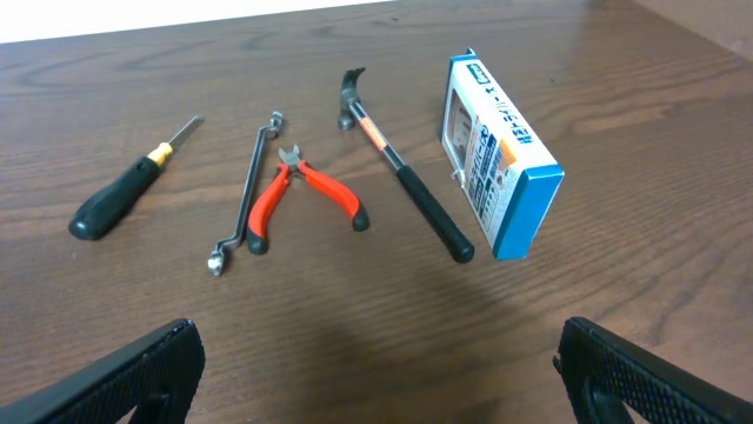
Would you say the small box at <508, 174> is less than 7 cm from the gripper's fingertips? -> no
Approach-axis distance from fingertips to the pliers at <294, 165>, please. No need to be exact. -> The remaining forward travel before the fingers are even with the pliers at <294, 165> is 22 cm.
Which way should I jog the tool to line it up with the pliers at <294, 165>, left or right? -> The pliers at <294, 165> is positioned to the gripper's left.
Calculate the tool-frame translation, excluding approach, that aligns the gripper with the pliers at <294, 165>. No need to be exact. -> To center the pliers at <294, 165> on the tool axis, the gripper moves 6 cm left and 2 cm down.
